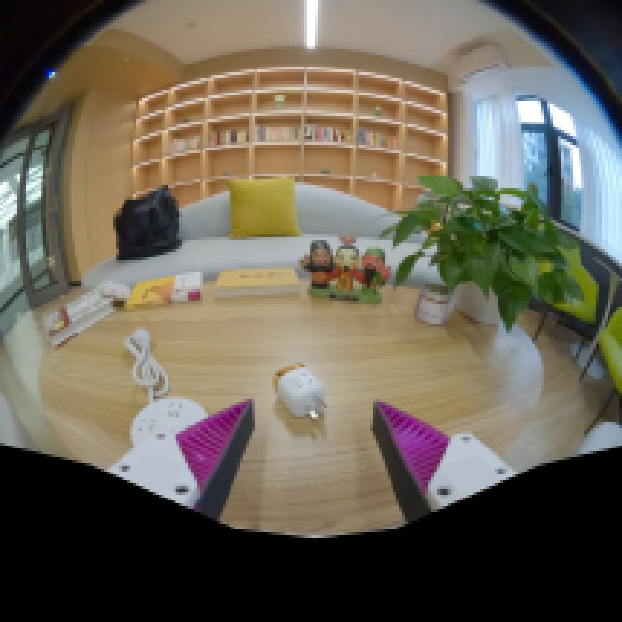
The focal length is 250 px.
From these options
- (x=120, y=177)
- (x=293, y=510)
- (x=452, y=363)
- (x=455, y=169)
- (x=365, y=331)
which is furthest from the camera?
(x=455, y=169)

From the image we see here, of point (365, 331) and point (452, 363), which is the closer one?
point (452, 363)

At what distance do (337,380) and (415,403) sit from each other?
11.5cm

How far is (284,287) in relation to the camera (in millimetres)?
584

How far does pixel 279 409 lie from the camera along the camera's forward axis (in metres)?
0.298

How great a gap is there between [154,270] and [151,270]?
0.079 feet

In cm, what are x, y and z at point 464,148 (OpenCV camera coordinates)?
(178.7, -189.8, 207.1)

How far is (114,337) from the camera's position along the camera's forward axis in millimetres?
397

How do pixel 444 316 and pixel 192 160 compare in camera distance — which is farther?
pixel 192 160

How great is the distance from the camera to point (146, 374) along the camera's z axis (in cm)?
30.8

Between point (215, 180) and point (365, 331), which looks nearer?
point (365, 331)

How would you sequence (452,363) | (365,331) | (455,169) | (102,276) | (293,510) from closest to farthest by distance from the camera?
(293,510)
(452,363)
(365,331)
(102,276)
(455,169)

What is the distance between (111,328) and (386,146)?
3.065m

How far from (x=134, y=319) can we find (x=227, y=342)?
255 millimetres

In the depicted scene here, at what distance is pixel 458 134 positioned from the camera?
2050 millimetres

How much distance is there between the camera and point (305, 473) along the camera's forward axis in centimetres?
22.0

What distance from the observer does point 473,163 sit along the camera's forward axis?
6.933ft

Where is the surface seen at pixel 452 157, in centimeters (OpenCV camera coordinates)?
(173.5, -188.6, 230.8)

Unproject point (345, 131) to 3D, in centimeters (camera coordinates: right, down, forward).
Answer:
(37.9, -200.8, 229.3)

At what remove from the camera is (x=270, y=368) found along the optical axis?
365 mm

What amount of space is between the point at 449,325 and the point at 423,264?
1.579 feet

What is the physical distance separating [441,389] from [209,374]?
34.2 cm

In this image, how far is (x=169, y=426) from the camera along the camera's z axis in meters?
0.218
